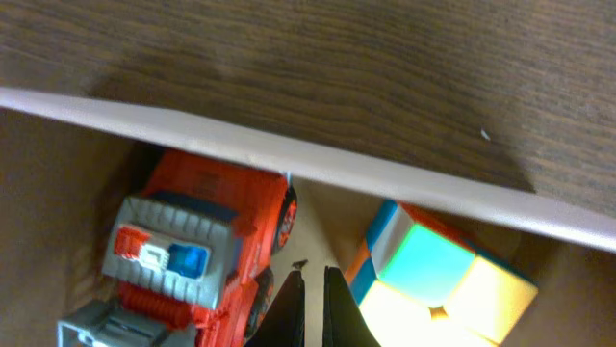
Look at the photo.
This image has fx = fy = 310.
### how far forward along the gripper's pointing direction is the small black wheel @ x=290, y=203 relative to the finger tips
2.0 in

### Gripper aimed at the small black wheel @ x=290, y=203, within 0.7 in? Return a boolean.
true

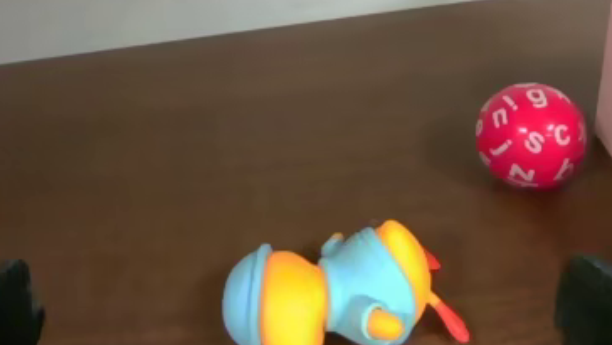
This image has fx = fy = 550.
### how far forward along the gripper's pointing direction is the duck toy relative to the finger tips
4.4 in

